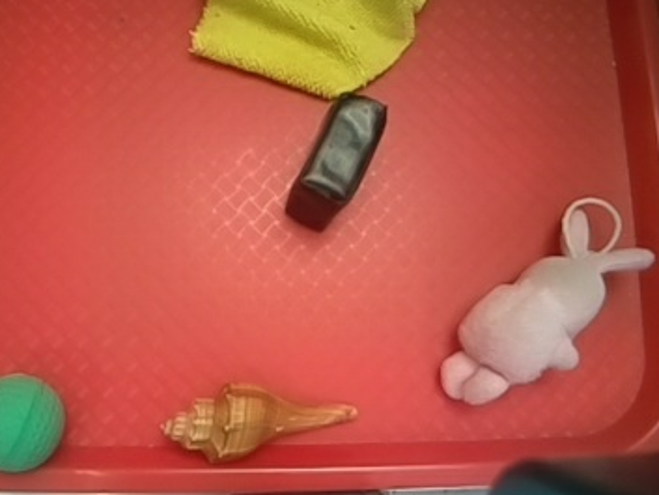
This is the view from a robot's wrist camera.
How much is the width of the black block? Tell me briefly.
Answer:
I'd put it at 0.9 inches.
For this image, determine the depth of the pink bunny. Tell me briefly.
Answer:
Roughly 10.0 inches.
From the camera, how far is the black block? Tell me briefly.
Answer:
I'd estimate 10.0 inches.
how far away is the green ball from the camera in this shot
Tell me briefly.
Answer:
Its depth is about 9.6 inches.
What's the end-to-end length of the black block? Tell me briefly.
Answer:
I'd put the black block at 2.5 inches.
How far do you reckon the pink bunny @ (538, 316) is from the tan seashell @ (251, 421)? Tell me briefly.
Answer:
Roughly 5.0 inches in a straight line.
Estimate depth: the tan seashell. Tell me briefly.
Answer:
Roughly 10.1 inches from the viewpoint.
